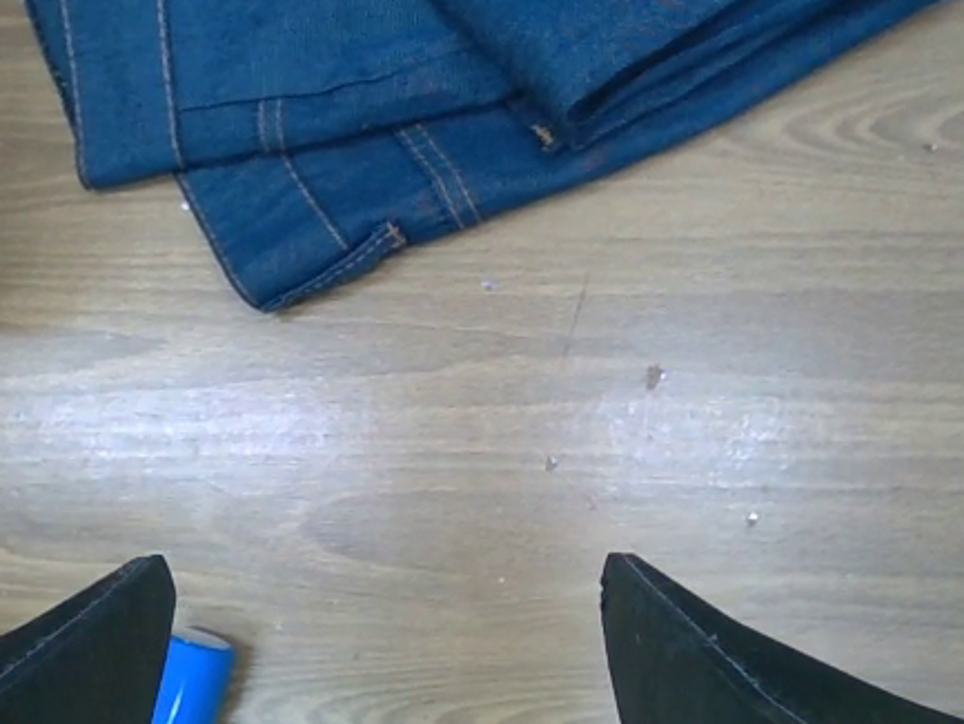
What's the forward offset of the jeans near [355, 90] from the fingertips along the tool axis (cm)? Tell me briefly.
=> About 22.0 centimeters.
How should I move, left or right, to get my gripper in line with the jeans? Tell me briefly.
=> Left, as far as I can tell.
